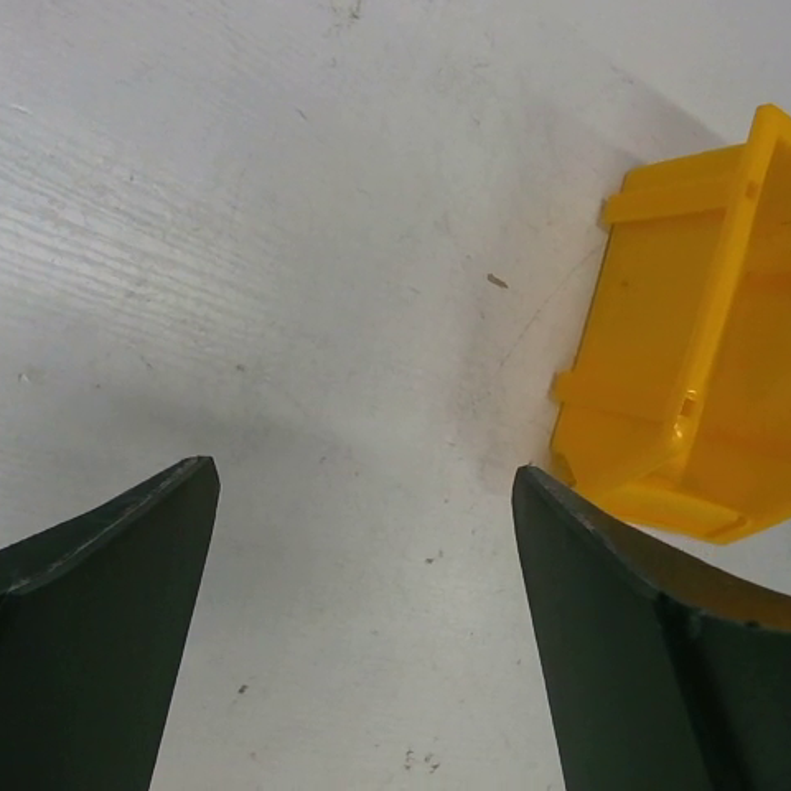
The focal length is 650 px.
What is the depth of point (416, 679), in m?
0.305
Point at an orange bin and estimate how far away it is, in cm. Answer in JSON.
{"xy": [752, 416], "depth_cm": 33.8}
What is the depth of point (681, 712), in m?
0.065
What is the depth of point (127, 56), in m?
0.219
